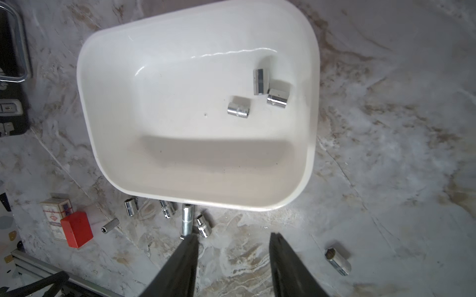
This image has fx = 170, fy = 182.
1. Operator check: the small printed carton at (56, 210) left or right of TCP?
left
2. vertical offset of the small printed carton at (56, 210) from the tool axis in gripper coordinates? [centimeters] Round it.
17 down
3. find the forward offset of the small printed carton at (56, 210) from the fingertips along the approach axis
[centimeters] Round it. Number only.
19
